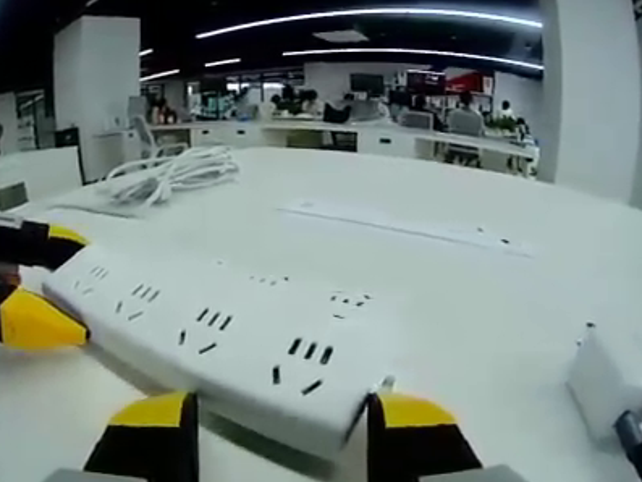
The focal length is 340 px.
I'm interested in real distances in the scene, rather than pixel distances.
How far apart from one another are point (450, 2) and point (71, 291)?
4857mm

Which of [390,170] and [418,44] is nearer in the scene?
[390,170]

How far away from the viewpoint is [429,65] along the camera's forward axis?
4845mm

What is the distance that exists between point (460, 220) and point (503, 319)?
21.2 centimetres

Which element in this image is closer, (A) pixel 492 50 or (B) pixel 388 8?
(B) pixel 388 8

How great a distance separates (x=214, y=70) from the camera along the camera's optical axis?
499.3 centimetres

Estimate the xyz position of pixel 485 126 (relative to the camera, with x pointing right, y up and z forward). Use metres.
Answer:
(2.262, 1.531, 4.066)

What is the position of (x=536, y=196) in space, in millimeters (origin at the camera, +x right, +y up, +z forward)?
(433, 90, 583)

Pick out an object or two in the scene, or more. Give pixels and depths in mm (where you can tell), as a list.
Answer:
- power strip (220, 324): 142 mm
- white charger (607, 374)

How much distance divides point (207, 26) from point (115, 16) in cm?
147.3

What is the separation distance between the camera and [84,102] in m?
3.503

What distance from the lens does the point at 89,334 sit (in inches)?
5.92

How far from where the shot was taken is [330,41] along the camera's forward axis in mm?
4975

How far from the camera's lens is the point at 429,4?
3522mm

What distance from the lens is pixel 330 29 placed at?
483.9 centimetres

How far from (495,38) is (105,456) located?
5.983 metres

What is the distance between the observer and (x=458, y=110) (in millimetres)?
3755

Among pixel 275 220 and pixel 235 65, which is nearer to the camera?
pixel 275 220
